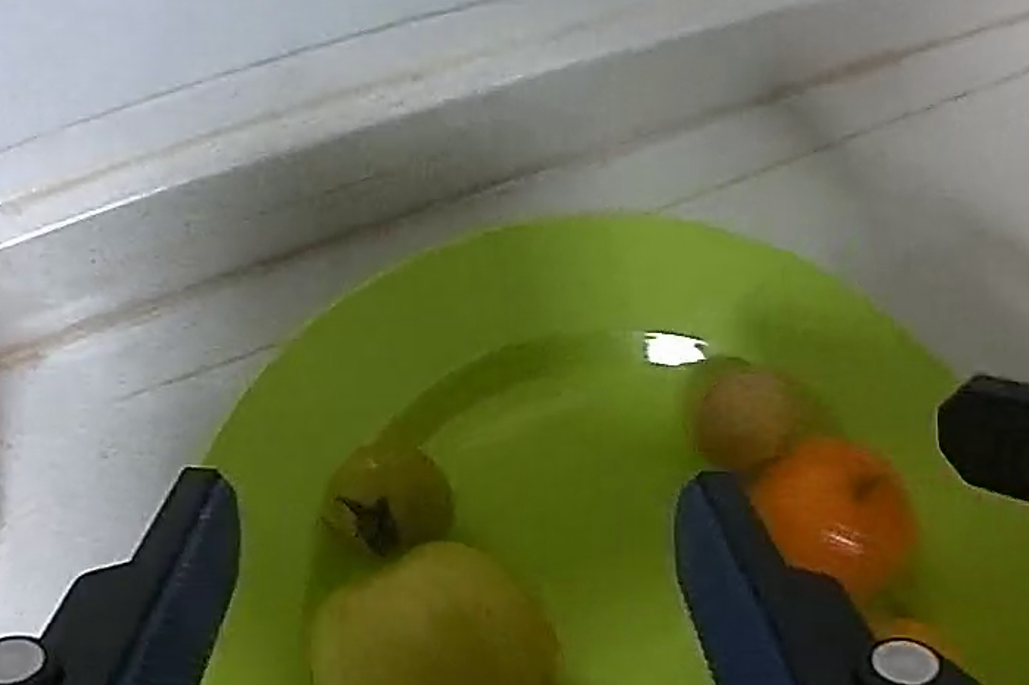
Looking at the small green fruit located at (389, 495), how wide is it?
Close to 2.9 cm.
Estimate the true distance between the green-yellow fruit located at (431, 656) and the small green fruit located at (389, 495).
It's about 4.5 cm.
